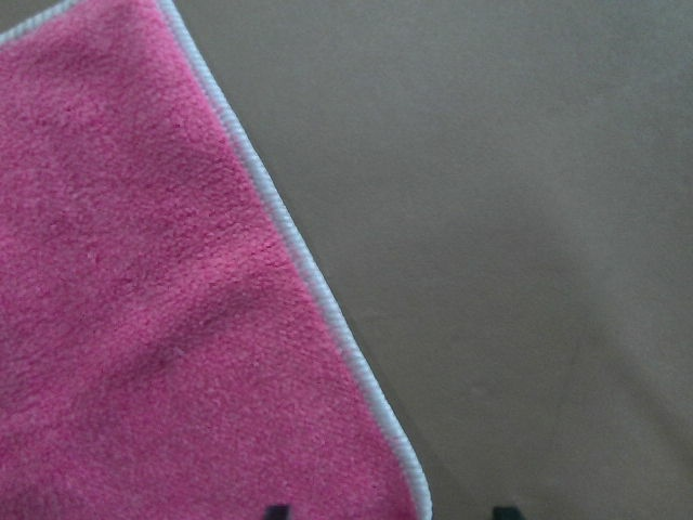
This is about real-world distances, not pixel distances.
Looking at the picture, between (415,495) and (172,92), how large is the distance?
0.158 metres

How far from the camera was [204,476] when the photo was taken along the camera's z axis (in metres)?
0.167

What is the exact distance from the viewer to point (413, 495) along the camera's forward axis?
16.1 centimetres

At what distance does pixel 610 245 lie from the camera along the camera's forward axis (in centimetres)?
16.0

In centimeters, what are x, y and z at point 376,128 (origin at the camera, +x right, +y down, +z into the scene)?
(1.0, -4.4, 16.9)

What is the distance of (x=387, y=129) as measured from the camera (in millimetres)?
169

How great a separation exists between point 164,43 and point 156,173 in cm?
4.6

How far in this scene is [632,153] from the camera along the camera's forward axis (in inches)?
6.32

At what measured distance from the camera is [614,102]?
162mm

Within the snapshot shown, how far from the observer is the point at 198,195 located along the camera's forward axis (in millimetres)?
173

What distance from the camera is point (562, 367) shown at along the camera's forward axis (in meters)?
0.160

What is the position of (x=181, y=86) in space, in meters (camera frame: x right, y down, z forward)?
(-0.058, -0.060, 0.174)

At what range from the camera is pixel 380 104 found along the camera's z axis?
169 mm

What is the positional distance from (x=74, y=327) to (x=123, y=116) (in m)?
0.076

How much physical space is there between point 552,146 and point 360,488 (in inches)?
5.02

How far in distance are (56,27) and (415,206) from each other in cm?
14.4

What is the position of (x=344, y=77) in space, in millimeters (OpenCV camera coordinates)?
(-1, -62, 171)
